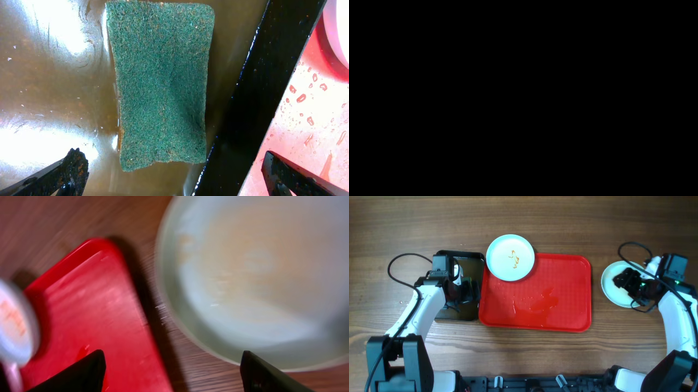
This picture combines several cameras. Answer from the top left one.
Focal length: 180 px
Query: is it lined up with the green sponge at <161, 81> within 0.49 in or not
(Y/N)
Result: N.
Query: How far must I push the gripper forward so the fingertips line up with the green sponge at <161, 81>?
Result: Approx. 1.6 in.
